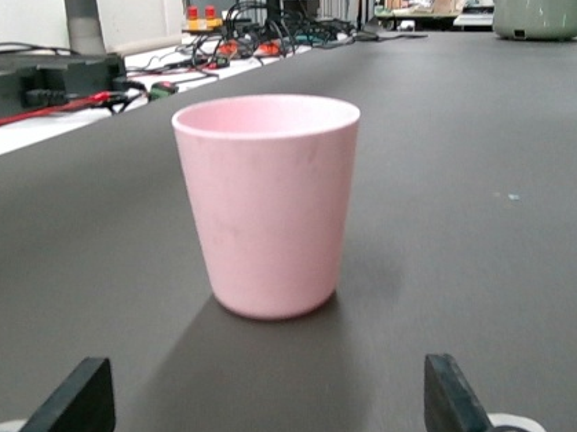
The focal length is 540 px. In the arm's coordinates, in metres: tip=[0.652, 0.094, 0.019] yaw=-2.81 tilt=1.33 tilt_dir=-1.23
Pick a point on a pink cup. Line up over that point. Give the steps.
Pink cup: pixel (266, 158)
Where the gripper would land: (275, 424)
Gap right in the picture ≈ 0.000 m
Gap up in the picture ≈ 0.046 m
Picture right, in the arm's axes = (cos(yaw), sin(yaw)) = (cos(-2.81), sin(-2.81)) = (-0.946, -0.326)
Picture up, in the arm's axes = (-sin(yaw), cos(yaw)) = (0.326, -0.946)
Move = gap right * picture right + gap up * picture up = 0.000 * (-0.946, -0.326) + 0.046 * (0.326, -0.946) = (0.015, -0.044) m
Goal = tip + move = (0.652, 0.094) + (0.015, -0.044) = (0.667, 0.050) m
Length of the move = sqrt(0.015^2 + (-0.044)^2) = 0.046 m
Lined up already (within 0.02 m)? 0.046 >= 0.02, so no
